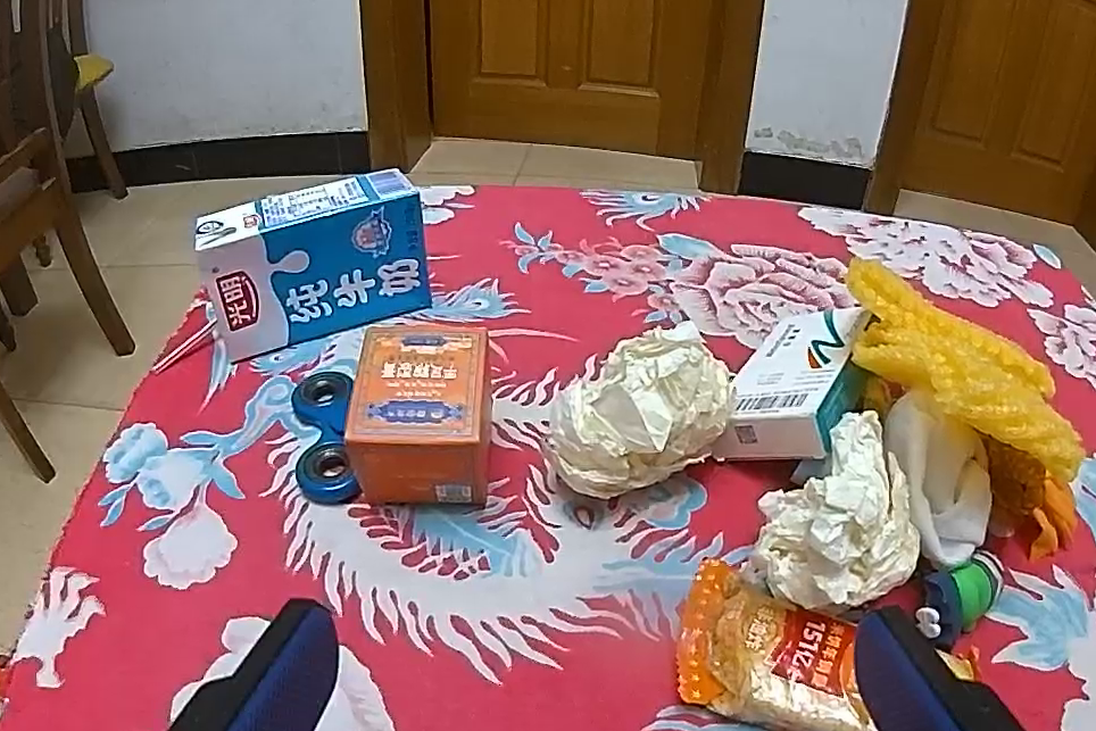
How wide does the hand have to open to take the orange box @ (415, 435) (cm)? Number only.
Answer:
4.6
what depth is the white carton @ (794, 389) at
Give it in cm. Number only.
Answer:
25.5
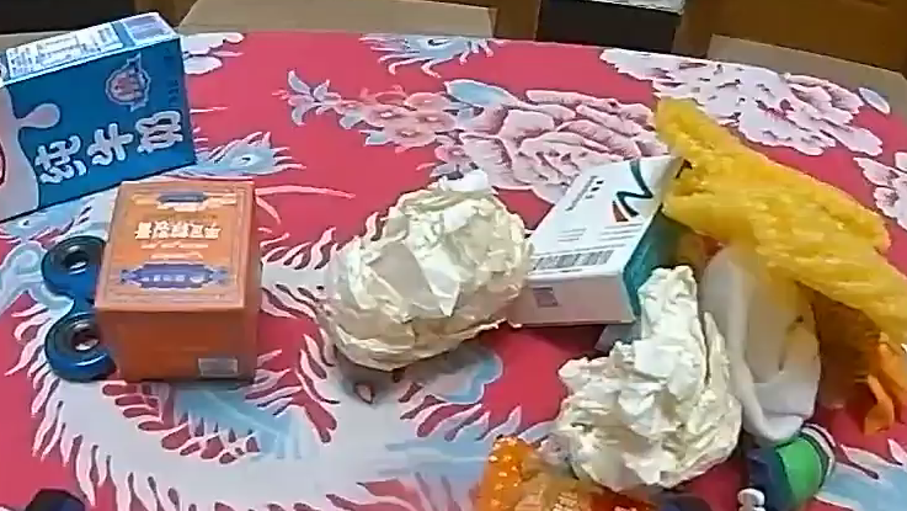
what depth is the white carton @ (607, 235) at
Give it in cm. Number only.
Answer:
25.0
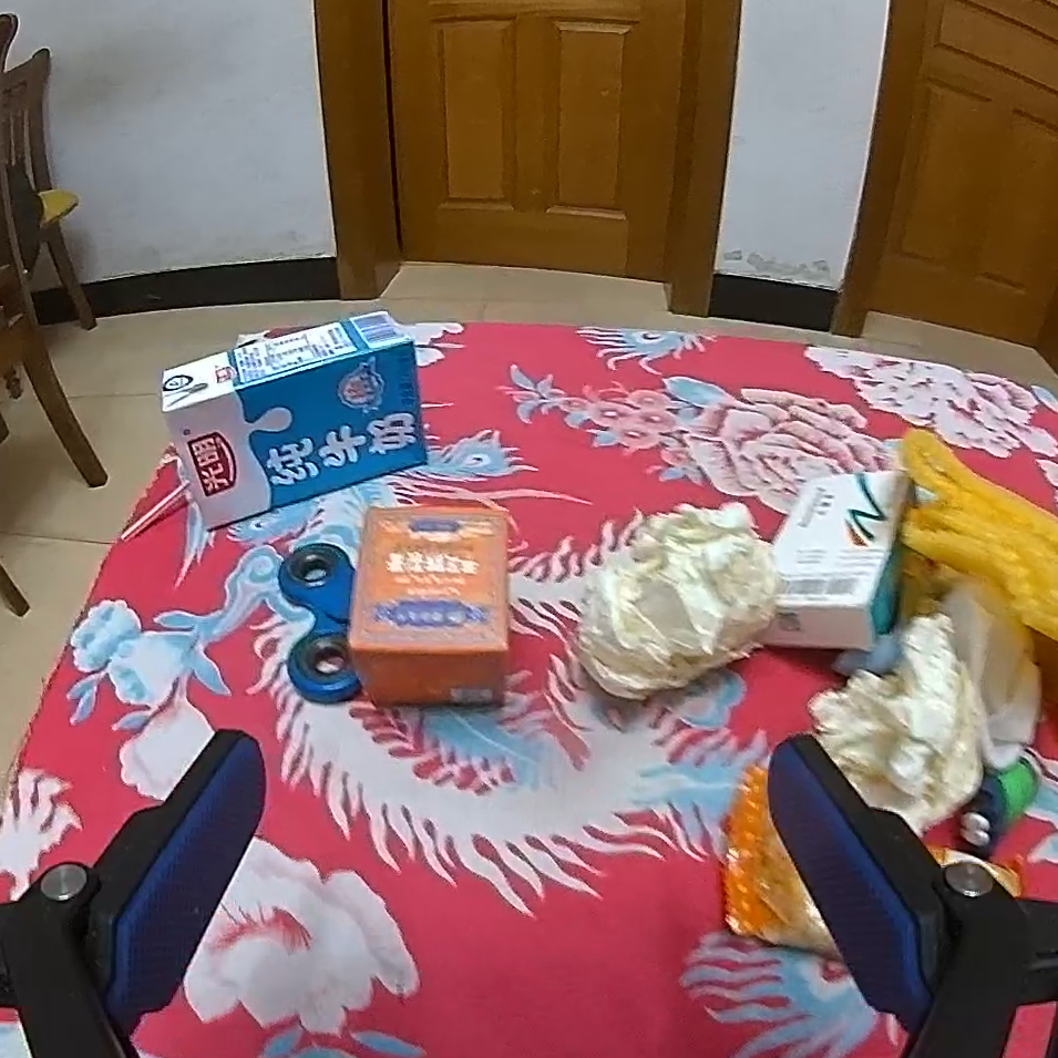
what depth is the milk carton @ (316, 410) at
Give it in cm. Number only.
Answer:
26.9
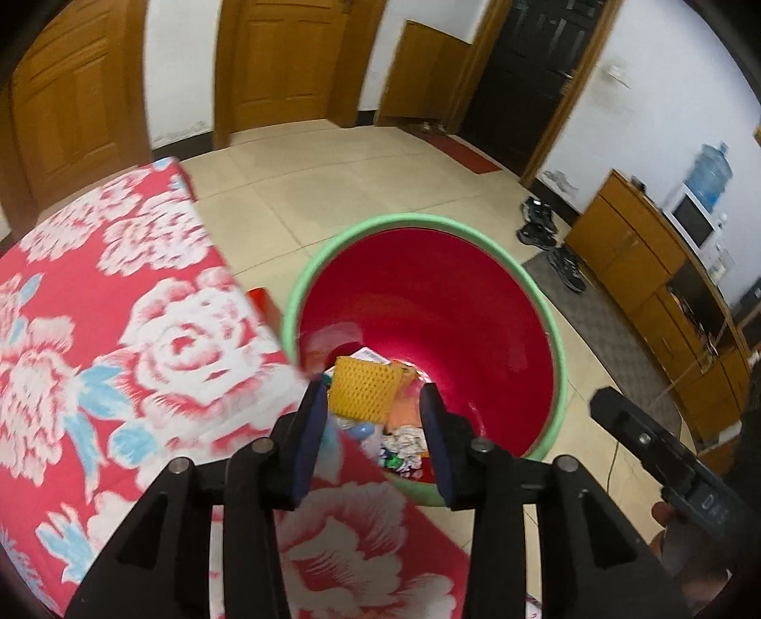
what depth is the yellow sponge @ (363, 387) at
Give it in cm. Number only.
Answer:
35.8
